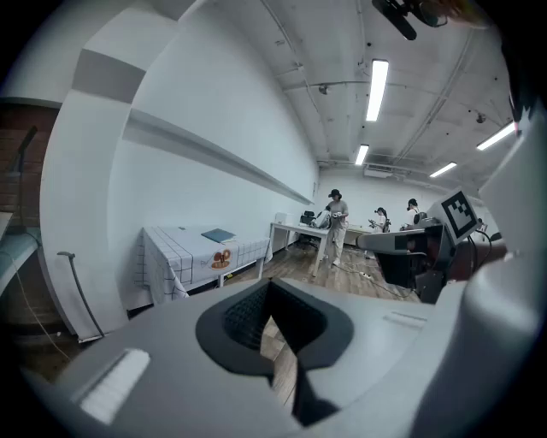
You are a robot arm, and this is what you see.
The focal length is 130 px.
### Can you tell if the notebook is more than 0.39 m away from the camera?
Yep.

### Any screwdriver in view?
Nope.

